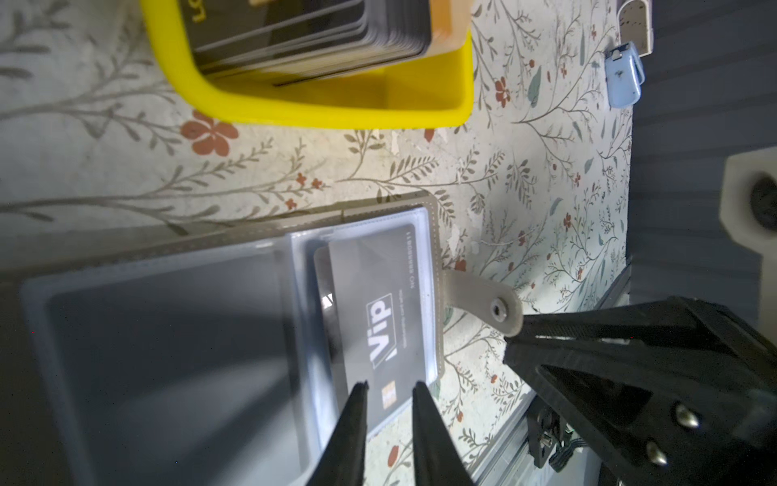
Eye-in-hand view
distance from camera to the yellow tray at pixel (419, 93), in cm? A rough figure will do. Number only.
11
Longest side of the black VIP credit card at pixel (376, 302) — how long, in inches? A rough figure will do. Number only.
3
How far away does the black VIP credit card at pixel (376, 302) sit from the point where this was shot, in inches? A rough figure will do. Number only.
5
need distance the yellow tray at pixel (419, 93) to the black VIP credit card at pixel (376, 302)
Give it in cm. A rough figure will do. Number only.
8
